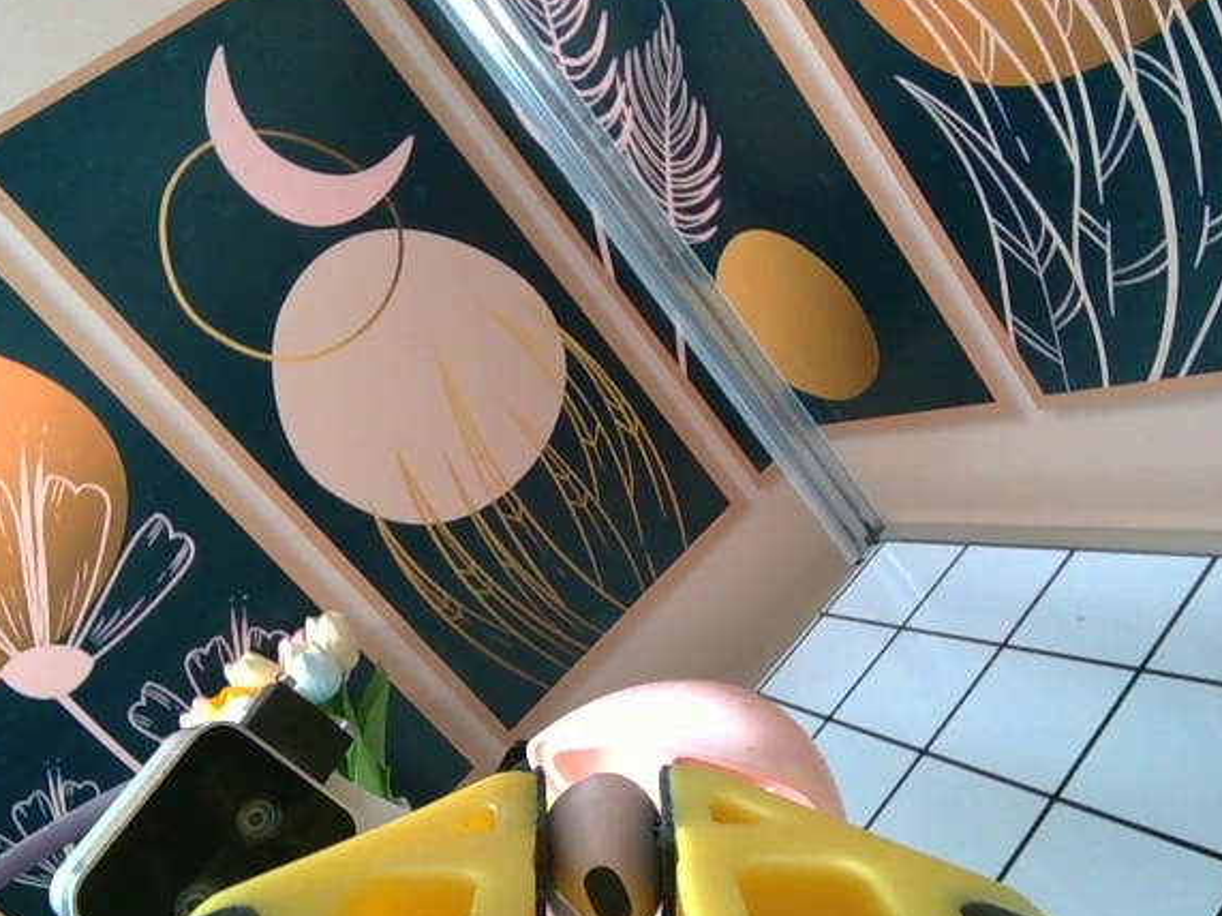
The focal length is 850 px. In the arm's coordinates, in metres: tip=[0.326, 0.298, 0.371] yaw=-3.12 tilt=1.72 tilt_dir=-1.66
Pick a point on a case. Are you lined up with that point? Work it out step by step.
Case: at (709, 733)
Where the gripper would land if it went straight down: (606, 819)
Gap right in the image ≈ 0.011 m
Gap up in the image ≈ 0.016 m
Image right, in the arm's axes = (cos(yaw), sin(yaw)) = (cos(-3.12), sin(-3.12)) = (-1.000, -0.022)
Image up, in the arm's axes = (-sin(yaw), cos(yaw)) = (0.022, -1.000)
Move = gap right × image right + gap up × image up = 0.011 × (-1.000, -0.022) + 0.016 × (0.022, -1.000) = (-0.011, -0.016) m
New position = tip + move = (0.326, 0.298) + (-0.011, -0.016) = (0.315, 0.282) m
Distance to move = √((-0.011)² + (-0.016)²) = 0.019 m
Lined up (within 0.02 m)? 0.019 < 0.02, so yes
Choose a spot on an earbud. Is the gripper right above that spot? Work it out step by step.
Earbud: at (606, 852)
Where the gripper would land if it went straight down: (606, 819)
Gap right in the image ≈ 0.001 m
Gap up in the image ≈ -0.008 m
Image right, in the arm's axes = (cos(yaw), sin(yaw)) = (cos(-3.12), sin(-3.12)) = (-1.000, -0.022)
Image up, in the arm's axes = (-sin(yaw), cos(yaw)) = (0.022, -1.000)
Move = gap right × image right + gap up × image up = 0.001 × (-1.000, -0.022) + (-0.008) × (0.022, -1.000) = (-0.001, 0.008) m
New position = tip + move = (0.326, 0.298) + (-0.001, 0.008) = (0.325, 0.306) m
Distance to move = √((-0.001)² + 0.008²) = 0.008 m
Lined up (within 0.02 m)? 0.008 < 0.02, so yes
